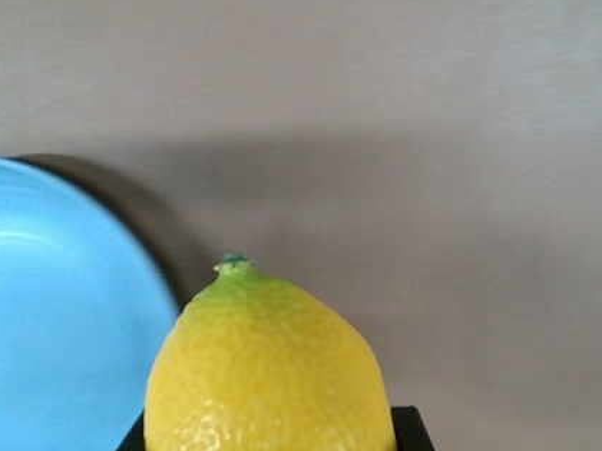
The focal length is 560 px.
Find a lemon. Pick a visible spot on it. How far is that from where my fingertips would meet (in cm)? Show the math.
Where the fingertips would meet: pixel (282, 425), depth ≈ 16.4 cm
Lemon: pixel (268, 433), depth ≈ 11.3 cm
Forward = object depth - fingertip depth = 11.3 - 16.4 = -5.1 cm
Right of the fingertips ≈ 0.1 cm
Down from the fingertips ≈ -1.7 cm
Total distance = √(forward² + right² + down²) = √((-5.1)² + 0.1² + (-1.7)²) = 5.4 cm
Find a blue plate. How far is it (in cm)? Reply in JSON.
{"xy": [17, 315], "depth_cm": 27.8}
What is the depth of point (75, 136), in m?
0.26
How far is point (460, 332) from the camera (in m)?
0.25
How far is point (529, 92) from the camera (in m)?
0.22
